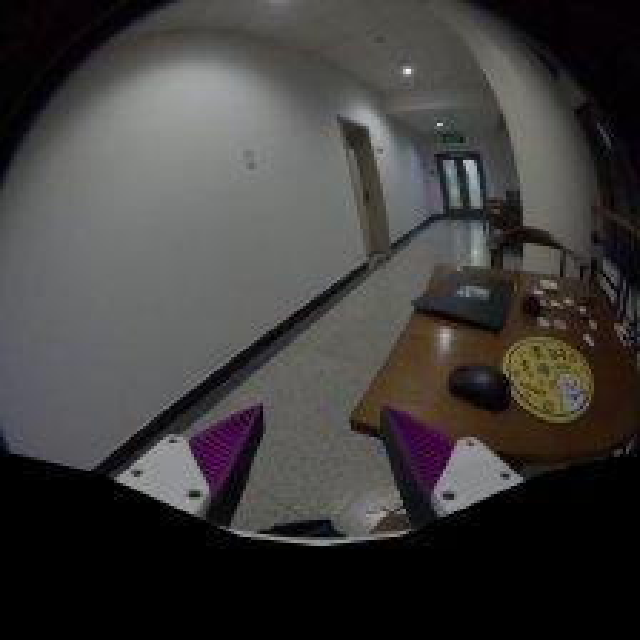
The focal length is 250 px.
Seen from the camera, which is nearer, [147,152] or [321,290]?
[147,152]

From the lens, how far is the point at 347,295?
275.7 centimetres

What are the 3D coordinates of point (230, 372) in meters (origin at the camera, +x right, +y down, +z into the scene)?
(-0.685, 0.407, 1.783)

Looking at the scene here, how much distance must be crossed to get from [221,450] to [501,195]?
7.648 metres

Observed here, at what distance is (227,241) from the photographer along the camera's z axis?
1621 millimetres

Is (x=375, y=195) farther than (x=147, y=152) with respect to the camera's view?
Yes

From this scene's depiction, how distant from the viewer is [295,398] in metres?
1.499

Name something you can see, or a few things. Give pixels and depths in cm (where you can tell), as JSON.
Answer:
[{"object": "closed dark laptop", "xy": [464, 295], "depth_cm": 57.1}, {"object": "speckled floor", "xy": [315, 358], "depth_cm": 183.5}, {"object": "door", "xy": [461, 181], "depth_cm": 535.5}, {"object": "chair", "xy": [524, 230], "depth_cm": 103.1}, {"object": "round yellow mat", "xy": [550, 372]}, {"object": "dark mouse", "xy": [478, 384], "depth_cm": 29.6}]

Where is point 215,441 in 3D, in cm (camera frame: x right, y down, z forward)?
(-4.6, 5.4, 9.3)

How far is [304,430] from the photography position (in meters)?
1.263

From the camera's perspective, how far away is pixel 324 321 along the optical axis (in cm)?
231.9

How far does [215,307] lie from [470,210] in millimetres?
7034

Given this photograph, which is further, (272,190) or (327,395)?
(272,190)

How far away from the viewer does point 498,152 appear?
4.117m

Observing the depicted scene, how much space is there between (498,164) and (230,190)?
6932 millimetres

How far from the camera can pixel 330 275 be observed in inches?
105.95

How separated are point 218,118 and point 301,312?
1.902 metres

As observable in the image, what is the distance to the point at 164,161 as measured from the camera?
108.2 centimetres
